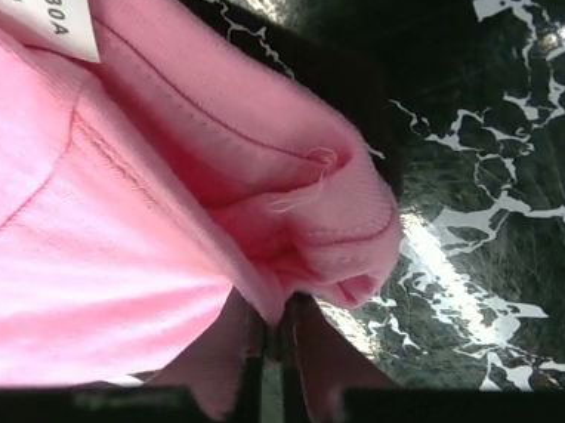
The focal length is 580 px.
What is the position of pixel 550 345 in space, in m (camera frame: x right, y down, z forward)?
(0.069, 0.034, 0.147)

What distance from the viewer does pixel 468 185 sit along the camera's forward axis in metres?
0.115

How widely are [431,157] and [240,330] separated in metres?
0.049

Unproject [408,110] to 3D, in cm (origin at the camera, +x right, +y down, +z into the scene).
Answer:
(2.3, -1.8, 10.6)

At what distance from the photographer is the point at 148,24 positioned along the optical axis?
9.9cm

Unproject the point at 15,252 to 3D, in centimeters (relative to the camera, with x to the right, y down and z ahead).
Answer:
(-7.0, 1.1, 15.1)

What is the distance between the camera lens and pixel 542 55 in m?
0.093

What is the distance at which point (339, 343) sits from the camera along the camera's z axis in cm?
9.7

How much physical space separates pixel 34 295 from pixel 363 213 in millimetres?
104

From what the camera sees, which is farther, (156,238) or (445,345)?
(445,345)

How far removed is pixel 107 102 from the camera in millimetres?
108

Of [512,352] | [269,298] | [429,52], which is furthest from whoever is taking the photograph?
[512,352]

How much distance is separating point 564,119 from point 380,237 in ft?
0.133

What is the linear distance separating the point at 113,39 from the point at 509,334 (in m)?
0.117

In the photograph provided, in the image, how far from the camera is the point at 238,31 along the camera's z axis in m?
0.101

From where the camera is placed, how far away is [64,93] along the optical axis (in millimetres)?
105

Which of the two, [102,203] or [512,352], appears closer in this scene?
[102,203]

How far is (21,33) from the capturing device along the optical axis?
10.1 centimetres

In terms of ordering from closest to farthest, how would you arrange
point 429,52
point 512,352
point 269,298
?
point 429,52 → point 269,298 → point 512,352

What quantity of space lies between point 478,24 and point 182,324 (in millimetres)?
109

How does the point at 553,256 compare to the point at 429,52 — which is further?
the point at 553,256

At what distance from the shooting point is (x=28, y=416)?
0.109 ft

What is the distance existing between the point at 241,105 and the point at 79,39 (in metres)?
0.031
